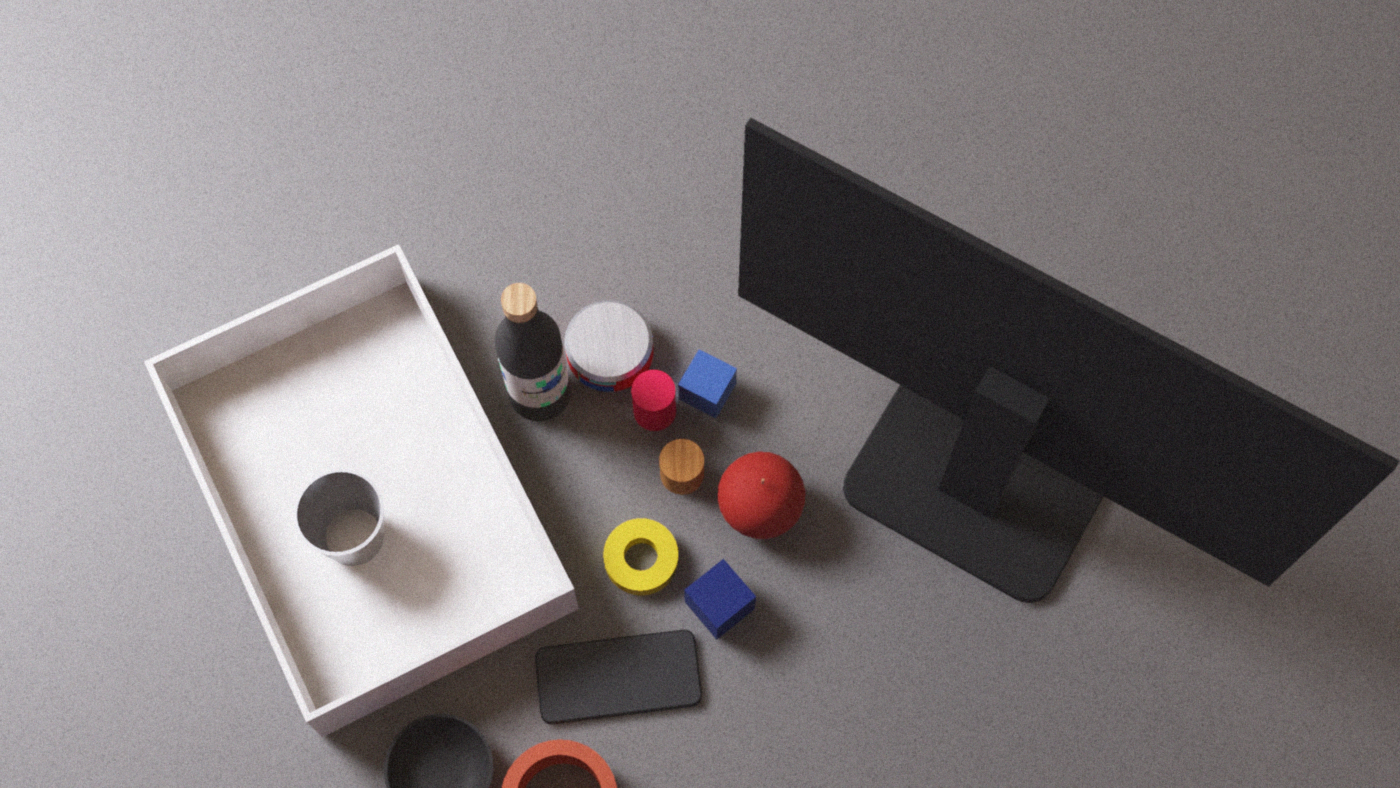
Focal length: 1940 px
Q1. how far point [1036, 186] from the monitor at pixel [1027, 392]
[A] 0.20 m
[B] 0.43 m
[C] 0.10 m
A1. [B] 0.43 m

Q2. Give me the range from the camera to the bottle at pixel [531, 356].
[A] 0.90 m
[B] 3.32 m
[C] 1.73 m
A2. [C] 1.73 m

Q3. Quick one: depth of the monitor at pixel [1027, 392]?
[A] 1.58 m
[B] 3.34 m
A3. [A] 1.58 m

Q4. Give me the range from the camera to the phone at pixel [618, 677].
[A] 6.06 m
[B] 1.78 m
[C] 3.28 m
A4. [B] 1.78 m

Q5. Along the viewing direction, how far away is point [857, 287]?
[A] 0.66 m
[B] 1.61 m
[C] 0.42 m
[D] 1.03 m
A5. [B] 1.61 m

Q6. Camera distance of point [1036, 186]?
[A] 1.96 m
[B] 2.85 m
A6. [A] 1.96 m

